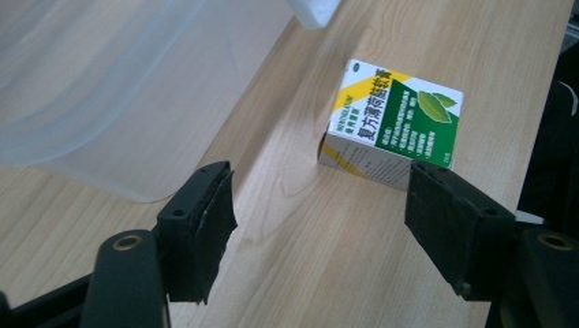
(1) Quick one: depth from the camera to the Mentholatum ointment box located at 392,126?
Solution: 14.4 centimetres
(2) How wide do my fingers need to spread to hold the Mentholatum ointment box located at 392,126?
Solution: 6.0 centimetres
